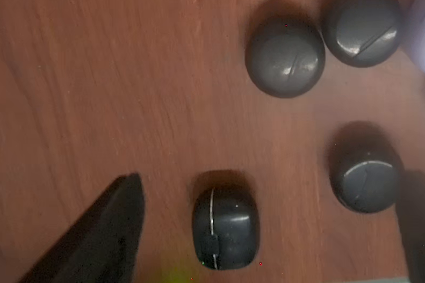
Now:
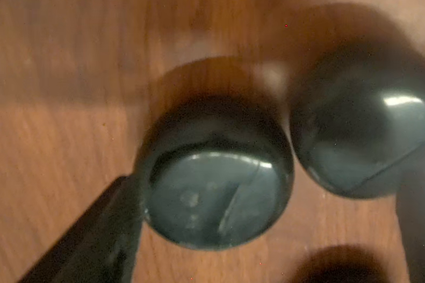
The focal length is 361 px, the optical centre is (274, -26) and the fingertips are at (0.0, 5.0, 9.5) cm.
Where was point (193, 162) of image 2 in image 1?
[272, 41]
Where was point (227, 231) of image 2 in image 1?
[292, 81]
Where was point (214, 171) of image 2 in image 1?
[283, 45]
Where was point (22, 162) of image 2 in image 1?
[186, 58]
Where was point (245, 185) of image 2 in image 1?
[299, 52]
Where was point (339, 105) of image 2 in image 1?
[344, 11]
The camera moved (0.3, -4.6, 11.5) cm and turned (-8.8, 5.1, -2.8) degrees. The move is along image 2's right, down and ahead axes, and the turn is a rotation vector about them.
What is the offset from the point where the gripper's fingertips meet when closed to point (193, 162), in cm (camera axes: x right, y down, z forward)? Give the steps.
In image 1: (272, 41)
Lens distortion: small
Corrected for the turn = (272, 41) rotated by (8.8, -5.1, 2.8) degrees = (238, -16)
Disparity in y = -16 − 162 = -178 px
Pixels from centre = -16 − (-26) = 10 px
Depth = (focal length × move down − pixels from centre × move ahead) ÷ disparity = (361 × (-4.6) − 10 × 11.5) ÷ (-178) = (-1660.6 − 115) ÷ (-178) = -1775.6 ÷ (-178) = 10.0 cm
Right of the camera ≈ -2.2 cm
Down from the camera ≈ 4.9 cm
From the fingertips = (right, down, depth) − fingertips = (-2.2, 4.9, 10.0) − (0.0, 5.0, 9.5) = (-2.2, -0.1, 0.5) cm
Would closing now pinch that exact spot? maybe
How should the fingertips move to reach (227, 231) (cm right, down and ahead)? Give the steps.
In image 1: (292, 81)
Lens distortion: small
Corrected for the turn = (292, 81) rotated by (8.8, -5.1, 2.8) degrees = (256, 23)
Disparity in y = 23 − 231 = -208 px
Pixels from centre = 23 − (-26) = 49 px
Depth = (focal length × move down − pixels from centre × move ahead) ÷ disparity = (361 × (-4.6) − 49 × 11.5) ÷ (-208) = (-1660.6 − 563.5) ÷ (-208) = -2224.1 ÷ (-208) = 10.7 cm
Right of the camera ≈ -1.4 cm
Down from the camera ≈ 7.1 cm
From the fingertips = (right, down, depth) − fingertips = (-1.4, 7.1, 10.7) − (0.0, 5.0, 9.5) = (-1.4, 2.1, 1.2) cm
Would closing now pinch that exact spot? no
